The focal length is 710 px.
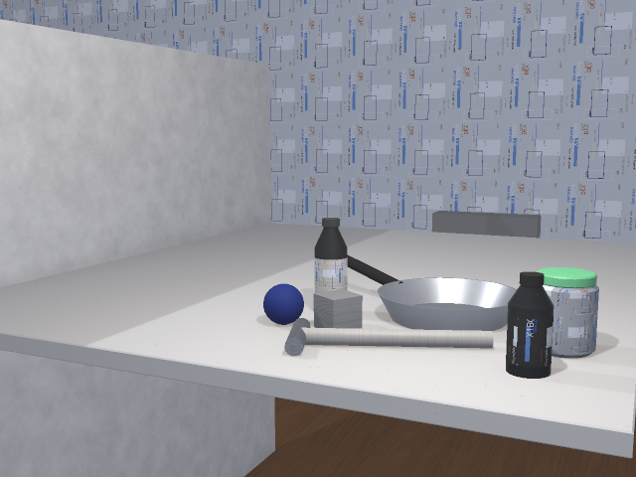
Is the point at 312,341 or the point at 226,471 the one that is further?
the point at 226,471

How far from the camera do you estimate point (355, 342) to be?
103.6cm

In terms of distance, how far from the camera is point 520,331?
2.963 ft

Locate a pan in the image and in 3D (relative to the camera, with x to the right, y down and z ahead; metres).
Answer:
[441, 298], at (0.225, 0.109, 1.294)

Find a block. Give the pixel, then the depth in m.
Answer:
[338,309], 1.104 m

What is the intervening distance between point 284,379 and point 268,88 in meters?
1.647

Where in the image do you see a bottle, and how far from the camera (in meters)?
(530,329), 0.897 meters

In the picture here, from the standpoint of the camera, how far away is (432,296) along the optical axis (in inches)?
51.00

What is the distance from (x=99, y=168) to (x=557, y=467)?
5.980ft

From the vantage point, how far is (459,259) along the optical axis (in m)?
1.745

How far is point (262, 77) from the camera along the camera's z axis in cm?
236.8

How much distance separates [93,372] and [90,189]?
0.440 m

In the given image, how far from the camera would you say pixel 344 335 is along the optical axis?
103.6 cm

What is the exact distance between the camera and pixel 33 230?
1524 millimetres

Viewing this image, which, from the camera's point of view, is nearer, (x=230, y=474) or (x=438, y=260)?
(x=438, y=260)

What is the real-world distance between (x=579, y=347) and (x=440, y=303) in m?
0.339

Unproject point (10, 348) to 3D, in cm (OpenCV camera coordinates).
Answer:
(-48.5, 17.3, 112.5)

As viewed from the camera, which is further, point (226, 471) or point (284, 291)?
point (226, 471)

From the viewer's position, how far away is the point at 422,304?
4.198 feet

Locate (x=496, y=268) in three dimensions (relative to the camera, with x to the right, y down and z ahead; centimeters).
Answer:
(40.7, 6.9, 162.9)
